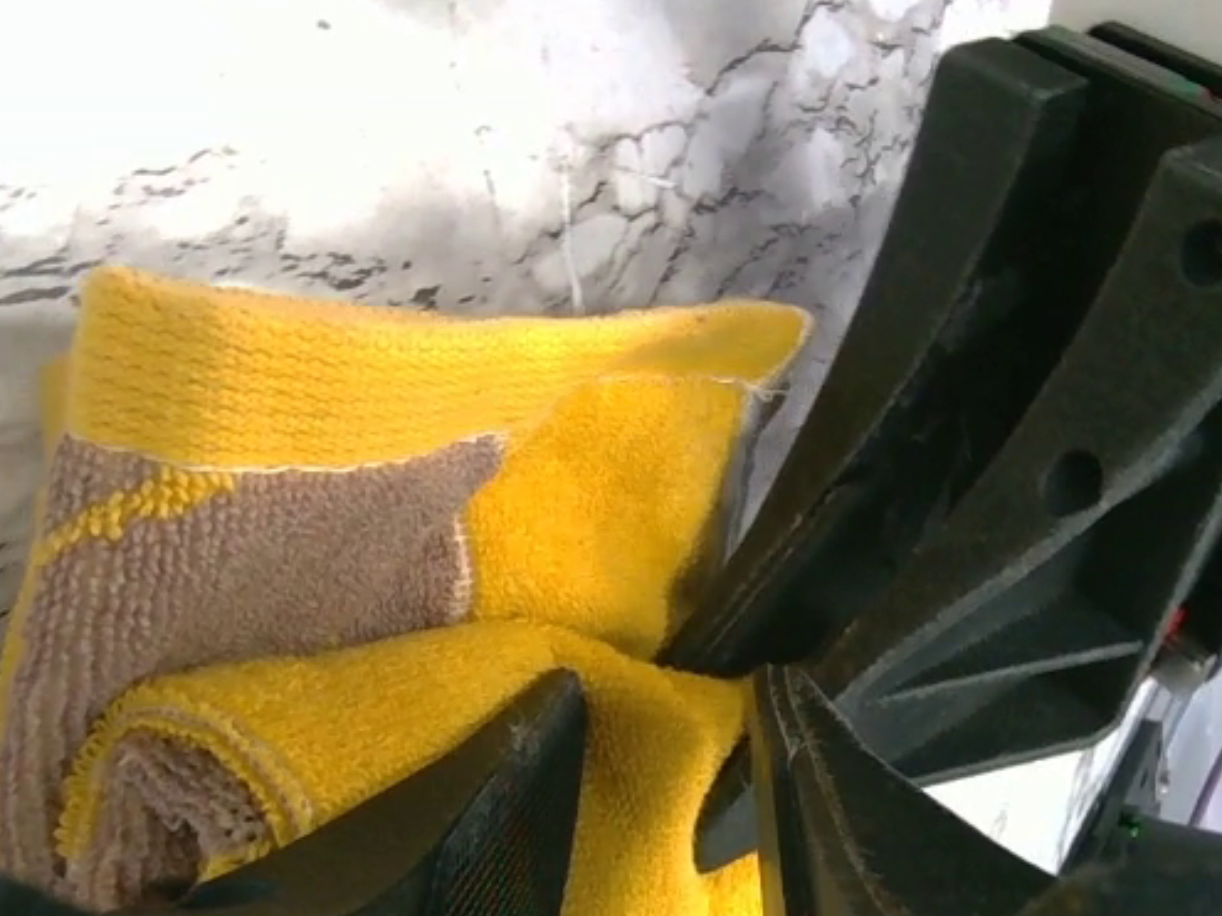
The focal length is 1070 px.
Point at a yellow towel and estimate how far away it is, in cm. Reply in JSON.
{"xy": [378, 507], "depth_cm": 12.4}
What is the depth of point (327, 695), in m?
0.114
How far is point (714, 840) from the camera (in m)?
0.162
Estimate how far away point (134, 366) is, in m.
0.098
